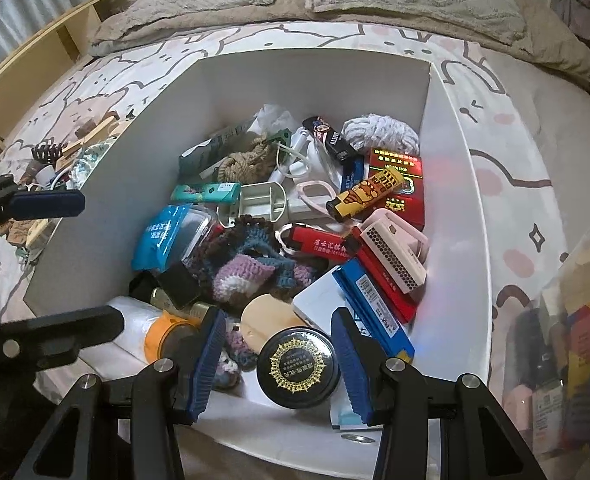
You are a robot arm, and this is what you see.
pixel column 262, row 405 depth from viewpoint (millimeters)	171
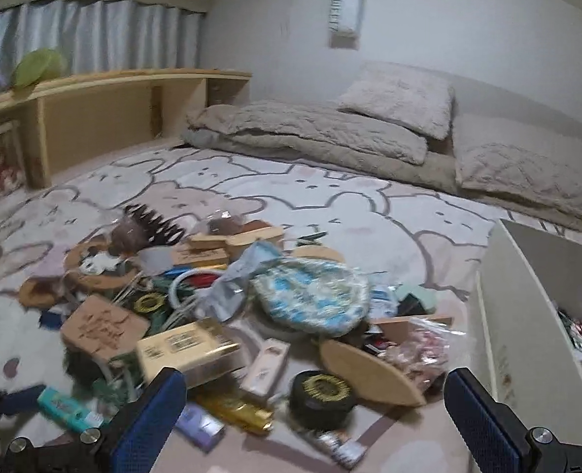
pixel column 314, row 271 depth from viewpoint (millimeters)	295
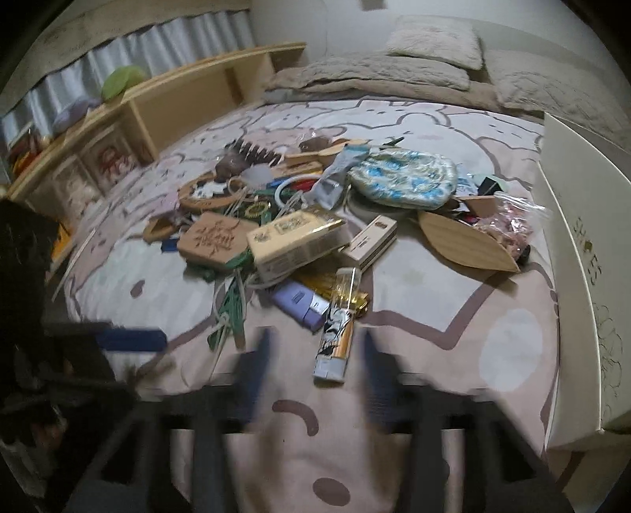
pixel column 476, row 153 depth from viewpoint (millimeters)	302
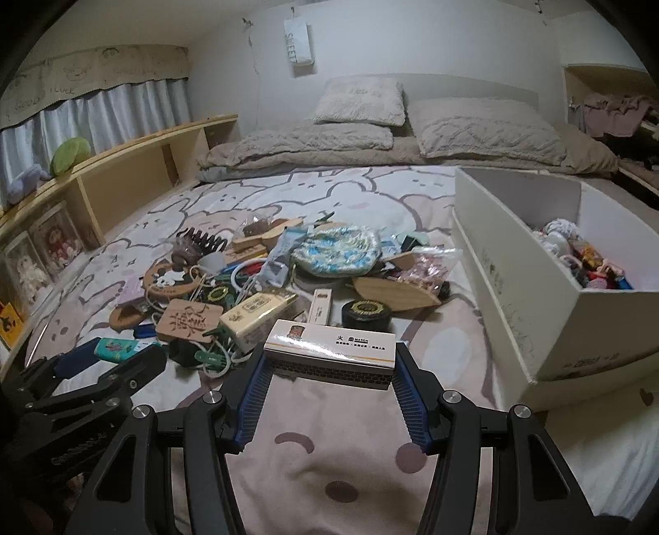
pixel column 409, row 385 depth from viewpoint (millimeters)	85
